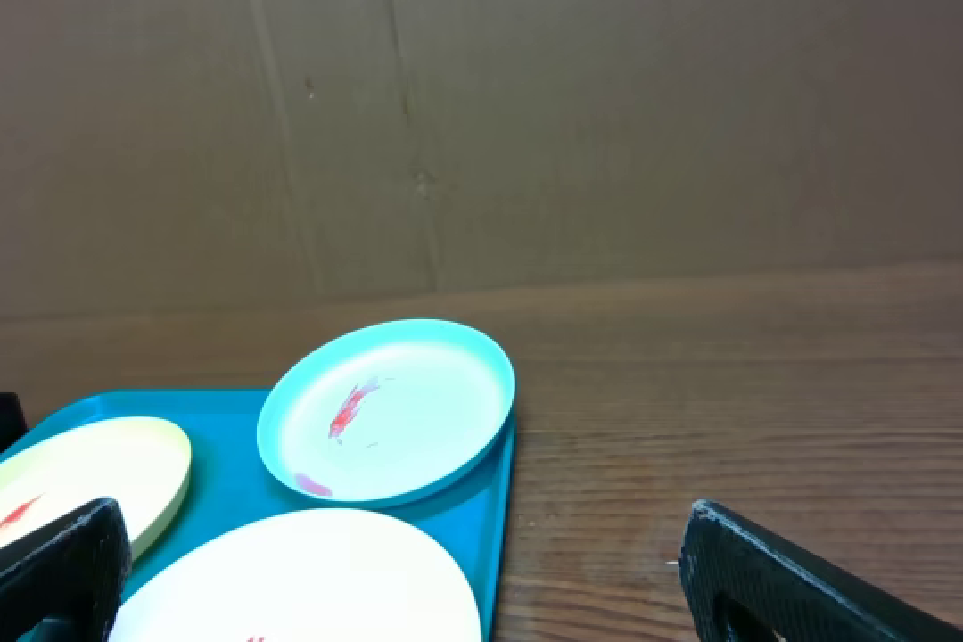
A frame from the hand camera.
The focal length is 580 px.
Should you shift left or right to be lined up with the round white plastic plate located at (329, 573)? From what I can see, left.
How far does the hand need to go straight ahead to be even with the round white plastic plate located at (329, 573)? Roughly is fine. Around 15 cm to go.
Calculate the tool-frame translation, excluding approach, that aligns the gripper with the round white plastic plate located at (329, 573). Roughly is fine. The gripper should go 4 cm left and 18 cm down.
